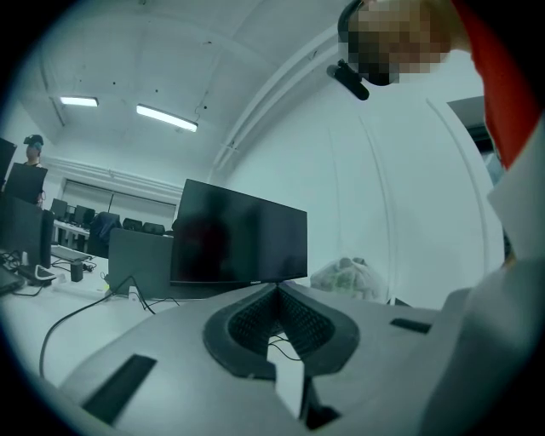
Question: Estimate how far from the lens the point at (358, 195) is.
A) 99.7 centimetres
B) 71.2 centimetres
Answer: B

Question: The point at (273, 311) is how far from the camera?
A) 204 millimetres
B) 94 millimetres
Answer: B

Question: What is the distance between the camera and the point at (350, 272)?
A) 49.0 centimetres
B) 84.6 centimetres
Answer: A

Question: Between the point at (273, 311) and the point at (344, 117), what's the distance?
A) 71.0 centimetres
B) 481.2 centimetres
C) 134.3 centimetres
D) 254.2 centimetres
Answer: C

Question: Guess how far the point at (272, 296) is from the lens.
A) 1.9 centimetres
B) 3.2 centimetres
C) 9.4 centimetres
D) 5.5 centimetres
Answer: C

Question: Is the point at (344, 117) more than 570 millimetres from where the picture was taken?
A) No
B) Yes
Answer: B

